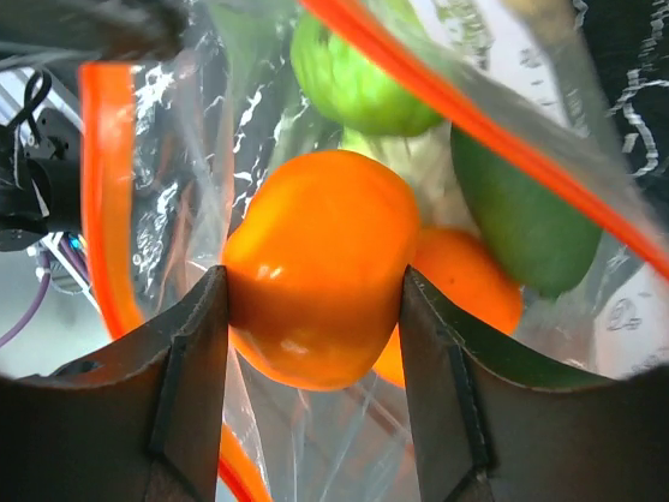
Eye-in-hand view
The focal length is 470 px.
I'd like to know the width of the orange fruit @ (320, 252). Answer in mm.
53 mm
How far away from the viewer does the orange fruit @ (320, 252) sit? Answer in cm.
12.9 cm
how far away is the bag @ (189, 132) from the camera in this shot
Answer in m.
0.388 m
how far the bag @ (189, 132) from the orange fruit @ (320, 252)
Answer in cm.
29.2 cm
